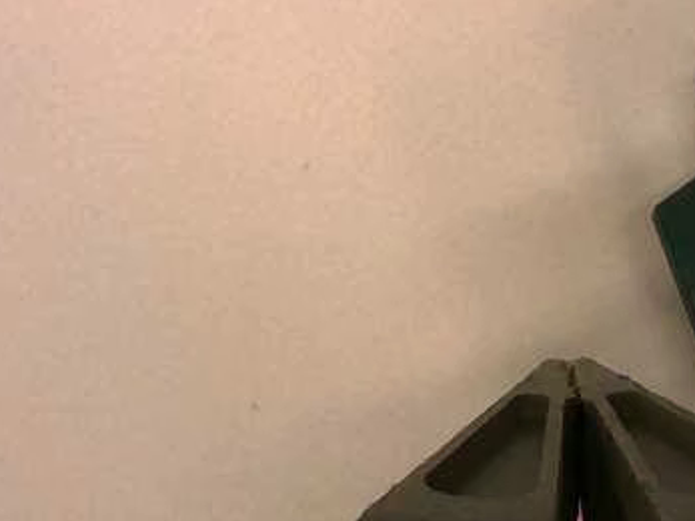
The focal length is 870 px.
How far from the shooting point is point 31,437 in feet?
1.22

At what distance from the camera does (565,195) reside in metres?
0.32

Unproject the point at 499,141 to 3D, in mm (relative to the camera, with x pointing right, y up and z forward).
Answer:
(58, 45, 323)

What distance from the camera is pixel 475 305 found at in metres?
0.32

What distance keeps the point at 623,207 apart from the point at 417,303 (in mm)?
85

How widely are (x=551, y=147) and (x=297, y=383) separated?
132 mm

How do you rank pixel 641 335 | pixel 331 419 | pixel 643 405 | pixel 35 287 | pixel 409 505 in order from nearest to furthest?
pixel 409 505 < pixel 643 405 < pixel 641 335 < pixel 331 419 < pixel 35 287

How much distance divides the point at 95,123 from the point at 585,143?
0.20 meters

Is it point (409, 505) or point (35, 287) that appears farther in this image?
point (35, 287)

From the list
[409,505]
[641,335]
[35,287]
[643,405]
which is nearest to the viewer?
[409,505]

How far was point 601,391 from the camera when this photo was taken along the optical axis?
11.9cm

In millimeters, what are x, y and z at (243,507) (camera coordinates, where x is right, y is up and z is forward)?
(-38, -94, 346)

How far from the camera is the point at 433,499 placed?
8.8cm

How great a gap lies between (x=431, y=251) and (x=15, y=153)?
17.6cm

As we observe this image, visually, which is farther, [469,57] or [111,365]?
[111,365]

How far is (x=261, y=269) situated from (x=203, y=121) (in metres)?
0.06

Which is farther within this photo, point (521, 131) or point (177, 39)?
point (177, 39)

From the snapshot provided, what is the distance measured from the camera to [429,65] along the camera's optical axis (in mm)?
332

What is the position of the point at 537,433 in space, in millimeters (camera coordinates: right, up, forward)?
(24, -22, 106)

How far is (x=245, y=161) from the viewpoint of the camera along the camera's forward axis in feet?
1.15

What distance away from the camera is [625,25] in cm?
31.1

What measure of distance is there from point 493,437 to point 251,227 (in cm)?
25.4

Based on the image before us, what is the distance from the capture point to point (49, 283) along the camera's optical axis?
0.37 meters
